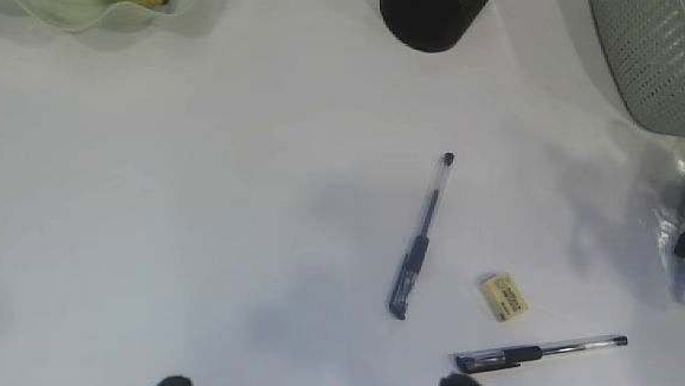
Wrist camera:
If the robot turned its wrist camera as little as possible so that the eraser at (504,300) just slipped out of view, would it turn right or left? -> Left.
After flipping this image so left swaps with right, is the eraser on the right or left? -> Left.
